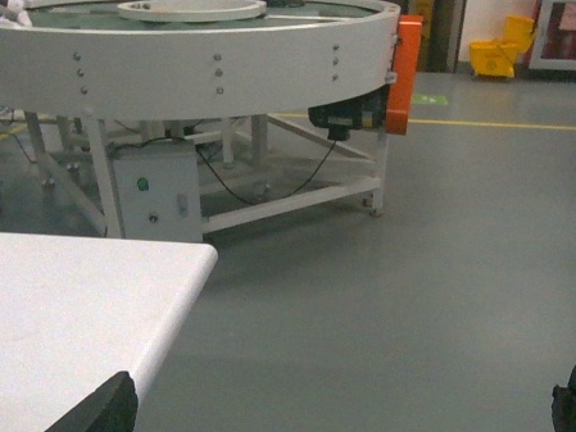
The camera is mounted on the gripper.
Estimate the distance between the camera and the spot at pixel (364, 123). No need to be exact. Write numbers in words.
Answer: two hundred seven centimetres
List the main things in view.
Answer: White tabletop, large round machine, orange panel, yellow mop bucket
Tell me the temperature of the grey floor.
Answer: I can't tell the floor's temperature from a photo.
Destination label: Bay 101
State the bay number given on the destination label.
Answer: Bay 101
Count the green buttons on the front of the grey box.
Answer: One
Are the camera and the white table at (0, 327) less than 24 centimetres apart?
Answer: no
Could you tell me how far apart the white table at (0, 327) and the spot at pixel (221, 98) really are? No need to be exact. Write numbers in words.
Answer: one hundred twenty centimetres
Given 20 centimetres, is the spot at pixel (37, 350) nearer the camera than that?
Answer: no
